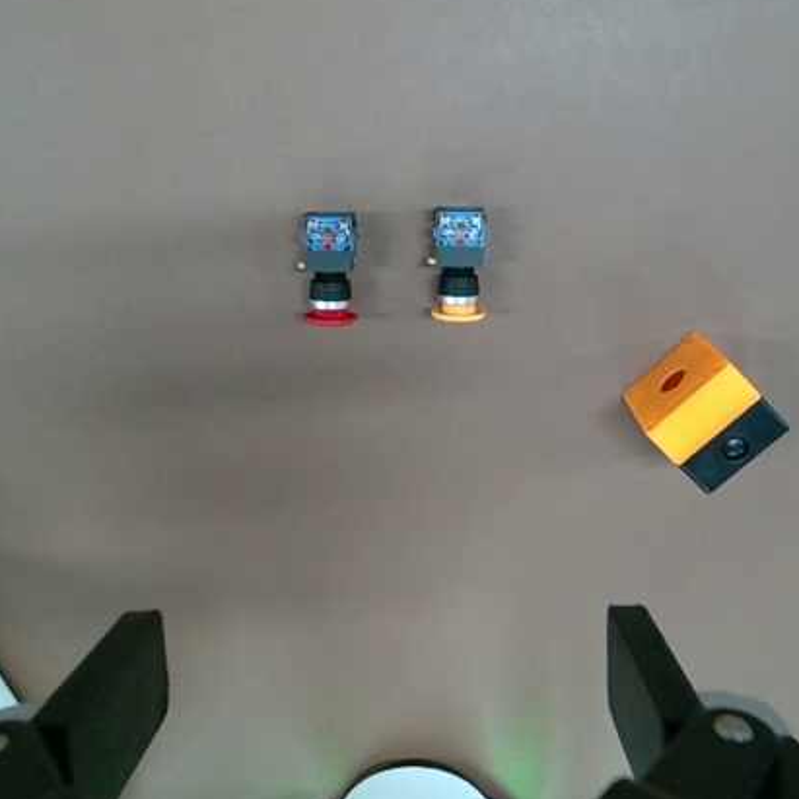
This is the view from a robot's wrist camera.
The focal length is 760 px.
1. Need the left-right offset of the red button located at 327,267 wrt the fingertips. (in millimeters) Number only. Count left as positive.
+60
2. How far should the end effector advance along its axis to be level with the red button located at 327,267? (in millimeters) Number only.
360
